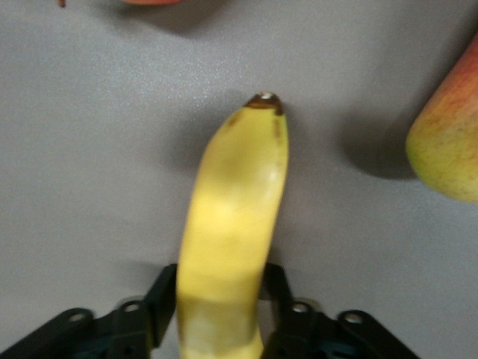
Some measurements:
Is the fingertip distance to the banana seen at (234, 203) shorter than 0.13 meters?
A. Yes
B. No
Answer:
A
